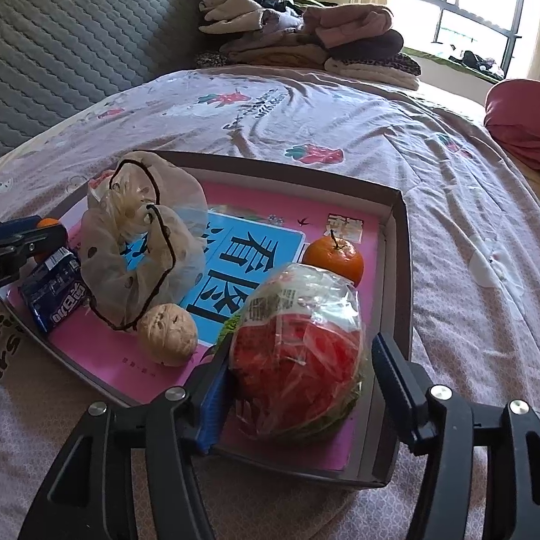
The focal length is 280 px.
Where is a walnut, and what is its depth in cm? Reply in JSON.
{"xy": [167, 335], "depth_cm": 11.7}
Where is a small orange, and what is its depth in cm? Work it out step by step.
Pixel: (334, 260)
Edge pixels: (310, 244), (364, 266)
Span in the image = sqrt((364 - 310)^2 + (266 - 244)^2) = 58 px
Physical span: about 3.5 cm
Depth = focal length * physical span / span in the image = 280 * 3.5 / 58 = 16.9 cm
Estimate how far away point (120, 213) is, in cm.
14.2
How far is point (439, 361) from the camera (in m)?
0.150
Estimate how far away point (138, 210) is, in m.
0.147
